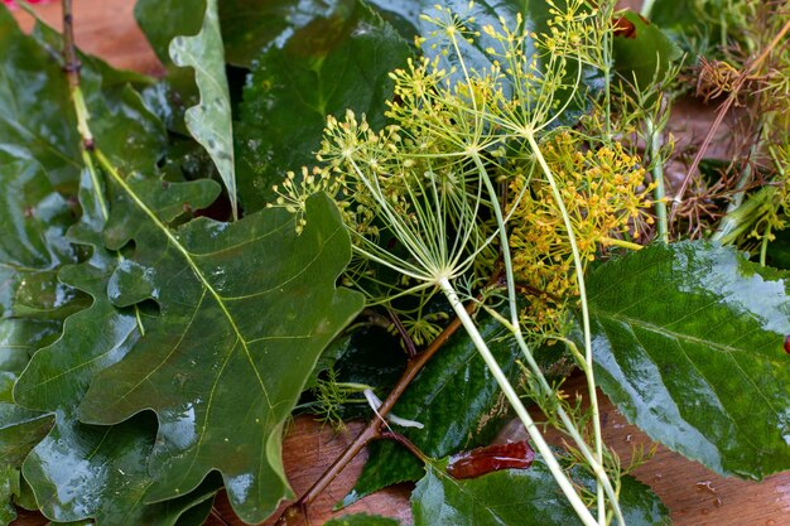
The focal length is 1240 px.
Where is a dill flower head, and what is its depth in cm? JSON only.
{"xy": [591, 212], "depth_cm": 31.4}
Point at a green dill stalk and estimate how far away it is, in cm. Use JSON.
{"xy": [658, 178], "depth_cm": 34.8}
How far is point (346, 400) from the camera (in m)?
0.35
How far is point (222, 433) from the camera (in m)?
0.32
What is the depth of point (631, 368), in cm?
32.5
